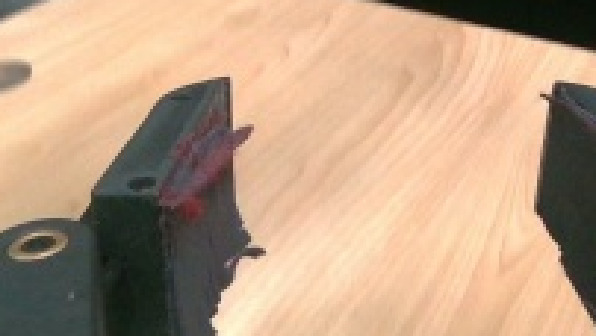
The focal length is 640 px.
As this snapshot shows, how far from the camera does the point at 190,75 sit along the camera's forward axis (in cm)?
47.6

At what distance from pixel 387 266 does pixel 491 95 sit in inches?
6.85

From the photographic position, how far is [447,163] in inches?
14.91

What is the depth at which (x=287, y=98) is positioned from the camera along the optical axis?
444 millimetres

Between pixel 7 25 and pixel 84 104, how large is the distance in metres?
0.172

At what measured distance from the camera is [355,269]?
31.9cm

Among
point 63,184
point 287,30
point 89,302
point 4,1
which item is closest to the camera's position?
point 89,302

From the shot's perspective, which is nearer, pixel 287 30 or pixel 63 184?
pixel 63 184

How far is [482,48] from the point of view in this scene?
19.09 inches

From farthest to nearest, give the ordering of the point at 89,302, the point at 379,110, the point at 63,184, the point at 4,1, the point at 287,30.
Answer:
the point at 4,1 → the point at 287,30 → the point at 379,110 → the point at 63,184 → the point at 89,302

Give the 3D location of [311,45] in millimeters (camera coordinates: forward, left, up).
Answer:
(502, -11, 97)

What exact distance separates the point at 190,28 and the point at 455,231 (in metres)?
0.306

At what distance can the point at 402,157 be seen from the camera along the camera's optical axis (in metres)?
0.386

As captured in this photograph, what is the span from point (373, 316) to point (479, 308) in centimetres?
4.9

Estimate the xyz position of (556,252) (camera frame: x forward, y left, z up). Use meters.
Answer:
(0.319, -0.129, -0.042)

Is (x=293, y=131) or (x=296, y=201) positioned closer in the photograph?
(x=296, y=201)

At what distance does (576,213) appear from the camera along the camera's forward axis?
9.5 centimetres

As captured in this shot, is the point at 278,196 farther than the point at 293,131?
No

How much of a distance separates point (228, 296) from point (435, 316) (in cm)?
9.7

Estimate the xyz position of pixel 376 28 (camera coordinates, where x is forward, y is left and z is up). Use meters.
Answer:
(0.521, -0.065, 0.116)

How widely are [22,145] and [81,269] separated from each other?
1.258 ft

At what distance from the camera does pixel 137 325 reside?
8.1cm

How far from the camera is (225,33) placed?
52.8cm
